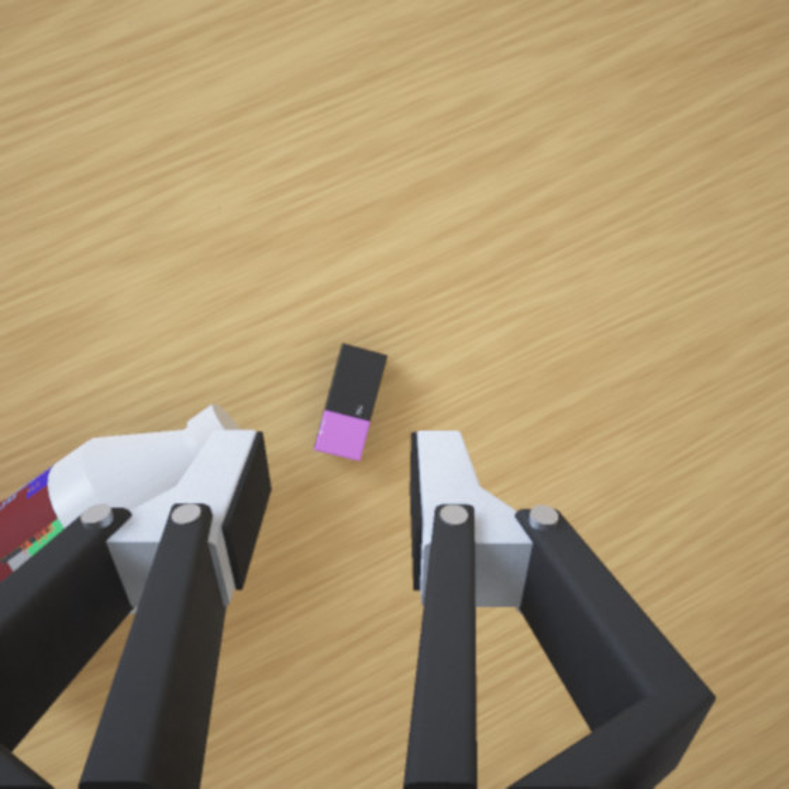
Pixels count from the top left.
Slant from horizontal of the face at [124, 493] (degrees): 32
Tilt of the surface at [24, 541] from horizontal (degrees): 22
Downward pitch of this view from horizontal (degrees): 81
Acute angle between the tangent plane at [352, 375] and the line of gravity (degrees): 90
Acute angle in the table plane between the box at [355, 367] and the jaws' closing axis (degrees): 75
